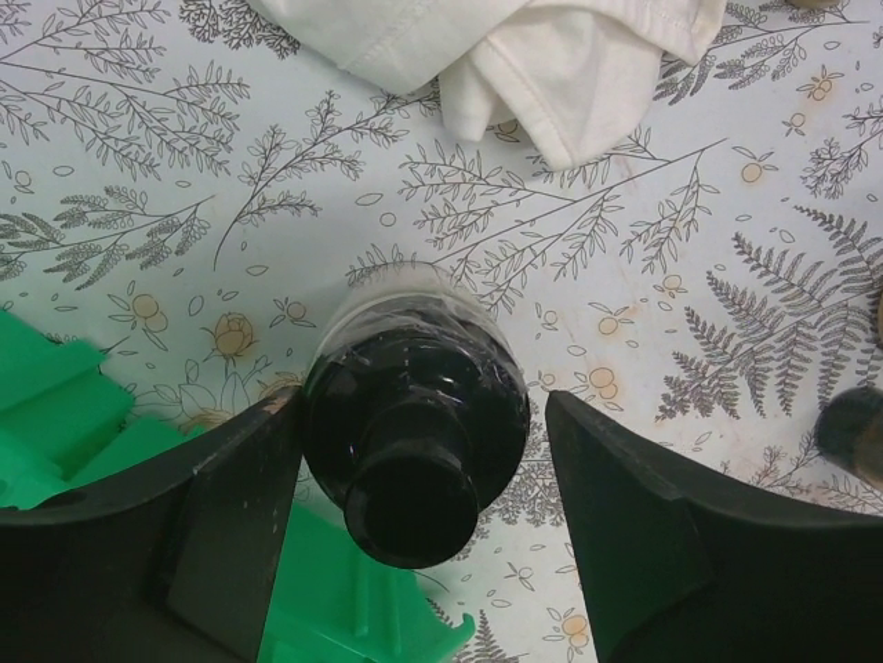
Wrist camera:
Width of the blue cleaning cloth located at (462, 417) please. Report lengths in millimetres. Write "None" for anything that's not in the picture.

None

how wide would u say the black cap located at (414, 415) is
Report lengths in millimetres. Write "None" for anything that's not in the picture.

22 millimetres.

